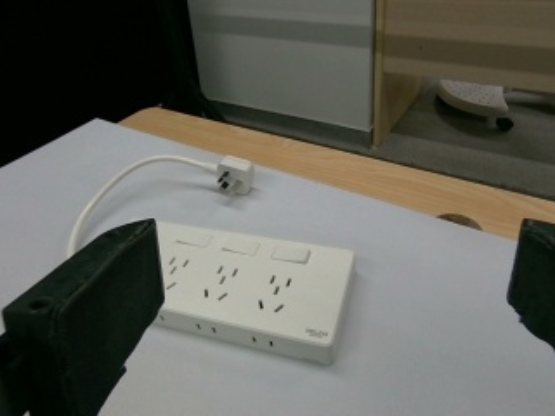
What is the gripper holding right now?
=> Nothing
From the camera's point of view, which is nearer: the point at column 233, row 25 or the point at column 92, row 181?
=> the point at column 92, row 181
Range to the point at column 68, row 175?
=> 49.4 cm
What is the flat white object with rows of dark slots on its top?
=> It is a power strip.
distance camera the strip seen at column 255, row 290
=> 27.9 cm
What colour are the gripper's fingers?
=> The gripper's fingers are black.
